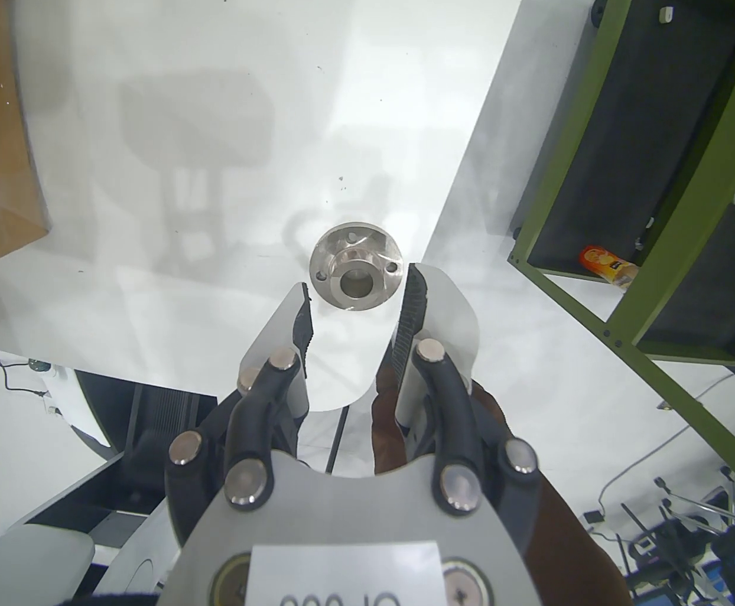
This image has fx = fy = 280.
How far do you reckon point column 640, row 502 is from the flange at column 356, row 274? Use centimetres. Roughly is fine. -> around 279 cm
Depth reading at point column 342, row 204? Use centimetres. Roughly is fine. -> around 15 cm
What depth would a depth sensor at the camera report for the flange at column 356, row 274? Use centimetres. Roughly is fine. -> around 15 cm
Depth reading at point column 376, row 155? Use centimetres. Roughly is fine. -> around 14 cm
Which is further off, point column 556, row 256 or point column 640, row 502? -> point column 640, row 502
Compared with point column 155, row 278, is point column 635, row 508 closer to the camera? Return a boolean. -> false
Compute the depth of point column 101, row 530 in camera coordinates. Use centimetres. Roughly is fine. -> around 56 cm
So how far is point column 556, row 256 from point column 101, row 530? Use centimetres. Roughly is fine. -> around 123 cm
